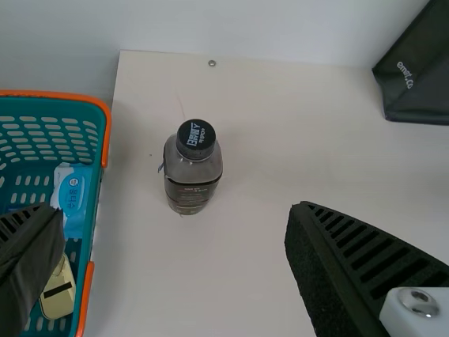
1. Do you know how wide the cap at x=197, y=133 is? A rough figure will do. Reply in plain English.
I'd put it at 4 centimetres.
2. The basket at x=7, y=138 — depth? A rough figure will do. Reply in plain English.
It's roughly 53 centimetres from the lens.
3. As seen in the photo, which lies farther from the camera: the small blue packet at x=72, y=178 or the bottle at x=191, y=154? Reply in plain English.
The more distant is the small blue packet.
